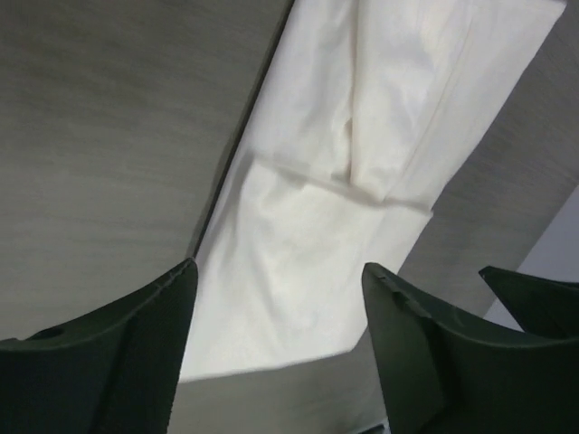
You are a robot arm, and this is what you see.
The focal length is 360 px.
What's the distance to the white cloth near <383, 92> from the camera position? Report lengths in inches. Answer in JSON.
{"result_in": 10.3}

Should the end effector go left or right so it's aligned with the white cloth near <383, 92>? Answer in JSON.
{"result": "right"}

